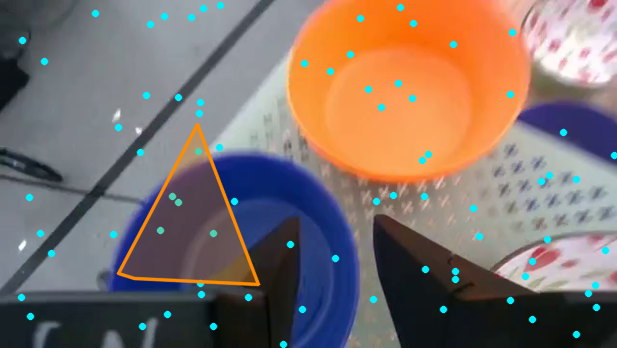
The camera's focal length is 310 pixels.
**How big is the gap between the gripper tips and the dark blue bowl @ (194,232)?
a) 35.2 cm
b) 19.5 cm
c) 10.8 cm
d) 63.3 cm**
c) 10.8 cm

